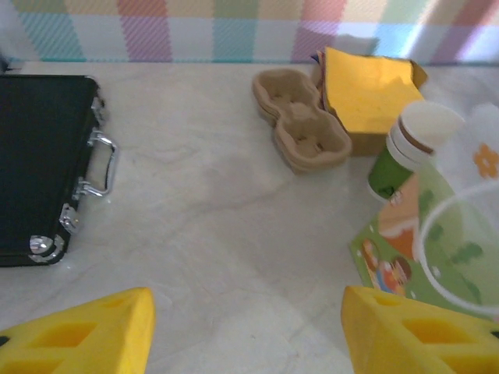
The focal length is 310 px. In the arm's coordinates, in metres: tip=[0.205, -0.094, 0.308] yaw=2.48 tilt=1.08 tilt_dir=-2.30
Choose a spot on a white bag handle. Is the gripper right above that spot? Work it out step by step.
White bag handle: pixel (480, 311)
Spot straight below the gripper: below the picture
Offset right in the picture ~ 0.200 m
Offset up in the picture ~ 0.033 m
Picture right, in the arm's axes = (cos(yaw), sin(yaw)) = (cos(2.48), sin(2.48)) = (-0.789, 0.614)
Picture up, in the arm's axes = (-sin(yaw), cos(yaw)) = (-0.614, -0.789)
Move = offset right * picture right + offset up * picture up = 0.200 * (-0.789, 0.614) + 0.033 * (-0.614, -0.789) = (-0.178, 0.097) m
Target = tip + move = (0.205, -0.094) + (-0.178, 0.097) = (0.027, 0.003) m
Distance to move = sqrt((-0.178)**2 + 0.097**2) = 0.203 m
Lined up (within 0.02 m)? 0.203 >= 0.02, so no
